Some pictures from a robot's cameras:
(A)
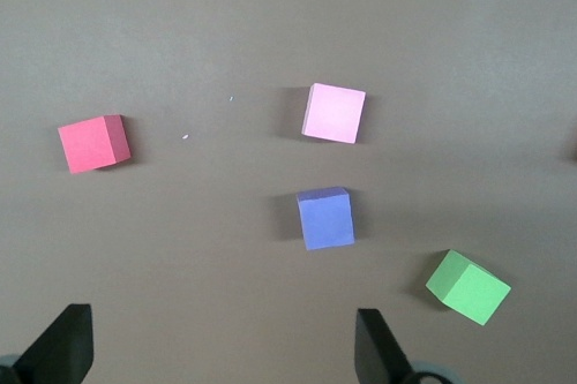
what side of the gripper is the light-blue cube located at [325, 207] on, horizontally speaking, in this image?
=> right
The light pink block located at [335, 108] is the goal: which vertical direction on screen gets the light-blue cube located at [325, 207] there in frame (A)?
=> up
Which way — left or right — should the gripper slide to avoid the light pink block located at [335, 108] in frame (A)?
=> left
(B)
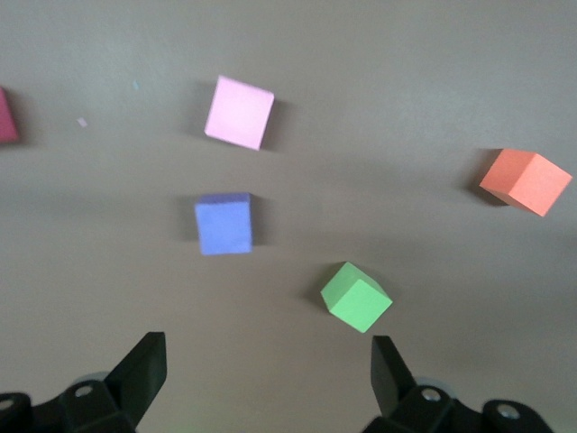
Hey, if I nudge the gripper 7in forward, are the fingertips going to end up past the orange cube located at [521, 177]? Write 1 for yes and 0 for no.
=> 0
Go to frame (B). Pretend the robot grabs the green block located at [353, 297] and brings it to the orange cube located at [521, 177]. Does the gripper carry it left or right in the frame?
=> right
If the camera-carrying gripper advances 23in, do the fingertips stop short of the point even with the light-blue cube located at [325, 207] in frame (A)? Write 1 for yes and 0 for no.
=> 0
